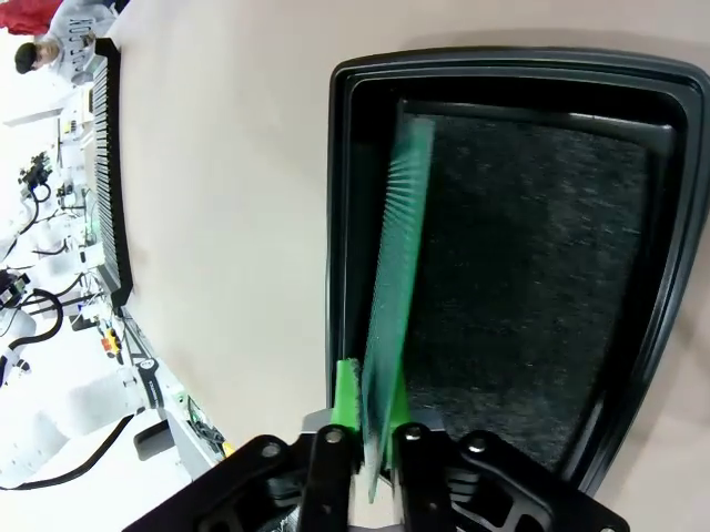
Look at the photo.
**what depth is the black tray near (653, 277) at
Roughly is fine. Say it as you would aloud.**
ten centimetres

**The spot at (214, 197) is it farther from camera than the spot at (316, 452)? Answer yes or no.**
yes

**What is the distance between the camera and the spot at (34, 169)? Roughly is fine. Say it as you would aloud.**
one hundred forty-eight centimetres

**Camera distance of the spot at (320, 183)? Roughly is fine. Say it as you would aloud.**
twenty-two centimetres

